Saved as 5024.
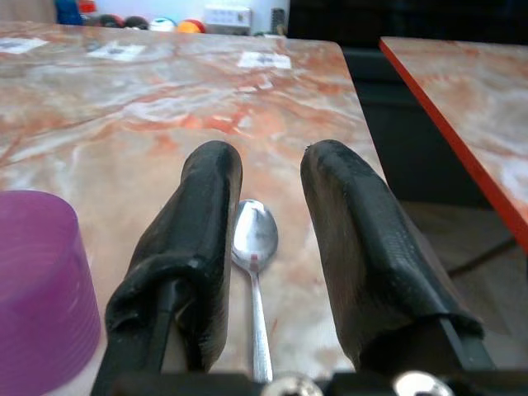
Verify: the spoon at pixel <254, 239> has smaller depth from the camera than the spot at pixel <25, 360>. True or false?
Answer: False
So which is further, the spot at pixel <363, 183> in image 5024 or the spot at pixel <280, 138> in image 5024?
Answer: spot at pixel <280, 138> in image 5024
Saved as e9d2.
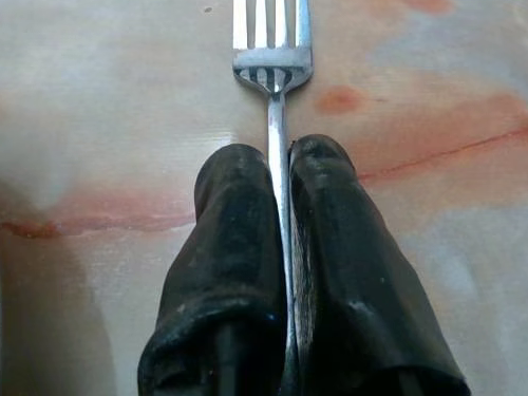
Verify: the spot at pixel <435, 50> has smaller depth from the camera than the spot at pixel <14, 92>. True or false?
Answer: False
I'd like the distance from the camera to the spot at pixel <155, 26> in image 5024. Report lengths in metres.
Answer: 1.212
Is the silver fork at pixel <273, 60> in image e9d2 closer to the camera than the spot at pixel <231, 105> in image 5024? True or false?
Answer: True
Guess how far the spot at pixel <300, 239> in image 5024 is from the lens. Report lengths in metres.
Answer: 0.262
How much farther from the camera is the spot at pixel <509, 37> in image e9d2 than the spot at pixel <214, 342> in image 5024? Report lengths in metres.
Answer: 0.065
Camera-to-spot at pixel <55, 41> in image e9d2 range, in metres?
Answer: 0.128
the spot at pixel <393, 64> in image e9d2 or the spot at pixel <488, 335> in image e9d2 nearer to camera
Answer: spot at pixel <488, 335> in image e9d2
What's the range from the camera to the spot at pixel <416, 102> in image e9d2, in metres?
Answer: 0.124
